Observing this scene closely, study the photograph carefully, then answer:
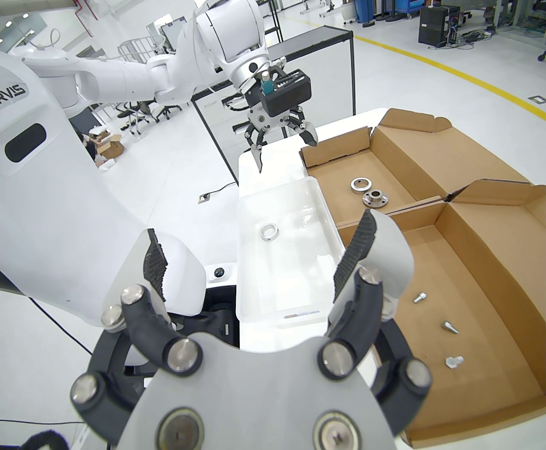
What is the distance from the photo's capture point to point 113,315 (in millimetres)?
72

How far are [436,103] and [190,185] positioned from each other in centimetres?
265.6

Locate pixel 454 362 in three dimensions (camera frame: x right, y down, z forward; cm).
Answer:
(27.1, 20.7, 26.0)

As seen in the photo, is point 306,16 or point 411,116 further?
point 306,16

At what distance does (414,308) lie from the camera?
0.327 metres

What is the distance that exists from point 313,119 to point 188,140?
2.713 metres

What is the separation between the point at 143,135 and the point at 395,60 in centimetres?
473.7

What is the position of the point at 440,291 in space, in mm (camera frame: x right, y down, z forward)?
(303, 128, 328)

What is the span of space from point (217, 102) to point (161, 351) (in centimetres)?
105.4

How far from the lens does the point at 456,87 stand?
73.52 inches

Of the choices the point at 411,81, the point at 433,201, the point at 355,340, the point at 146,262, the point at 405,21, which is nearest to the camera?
the point at 355,340

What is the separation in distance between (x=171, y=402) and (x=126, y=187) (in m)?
3.576

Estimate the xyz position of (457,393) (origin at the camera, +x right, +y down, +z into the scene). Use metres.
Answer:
(0.265, 0.241, 0.242)

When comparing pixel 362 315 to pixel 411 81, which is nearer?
pixel 362 315

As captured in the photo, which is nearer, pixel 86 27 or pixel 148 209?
pixel 148 209

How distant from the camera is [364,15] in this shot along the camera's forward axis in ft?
12.365

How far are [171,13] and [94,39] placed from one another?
1866 millimetres

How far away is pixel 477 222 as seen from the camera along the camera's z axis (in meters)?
0.323

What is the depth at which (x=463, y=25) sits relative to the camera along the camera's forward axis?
264.7cm

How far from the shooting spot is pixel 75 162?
1.027 feet

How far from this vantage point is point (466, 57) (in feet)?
7.104

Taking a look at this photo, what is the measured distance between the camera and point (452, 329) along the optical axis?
285mm

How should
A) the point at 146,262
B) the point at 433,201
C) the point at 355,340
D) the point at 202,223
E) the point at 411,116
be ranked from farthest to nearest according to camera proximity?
the point at 202,223 → the point at 411,116 → the point at 433,201 → the point at 146,262 → the point at 355,340
